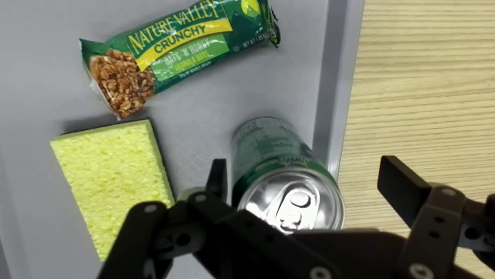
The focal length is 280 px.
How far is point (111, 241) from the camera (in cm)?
23.2
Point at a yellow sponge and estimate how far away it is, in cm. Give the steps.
Pixel: (112, 178)
Edges: (75, 201), (161, 163)
Apparent size = √((161 − 75)² + (201 − 163)²) = 94 px
True size ≈ 7.3 cm
Depth = focal length × true size / apparent size = 280 × 7.3 / 94 = 21.7 cm
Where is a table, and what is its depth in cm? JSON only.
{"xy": [418, 97], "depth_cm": 23.5}
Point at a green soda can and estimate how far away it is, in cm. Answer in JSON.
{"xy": [277, 159], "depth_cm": 14.0}
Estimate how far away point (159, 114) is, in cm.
22.1
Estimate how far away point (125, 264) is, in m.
0.08
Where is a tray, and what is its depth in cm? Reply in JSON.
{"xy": [286, 81], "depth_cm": 22.0}
